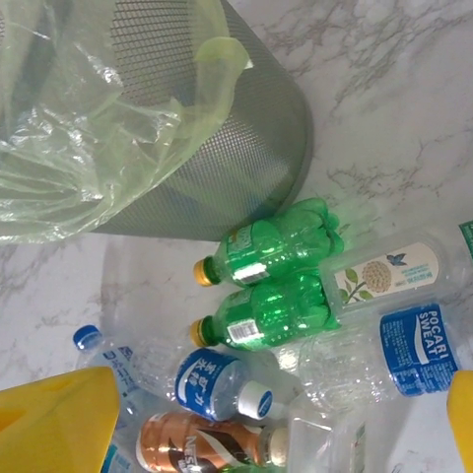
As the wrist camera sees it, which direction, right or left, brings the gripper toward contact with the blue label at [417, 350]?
right

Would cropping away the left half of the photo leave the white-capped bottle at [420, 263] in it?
yes

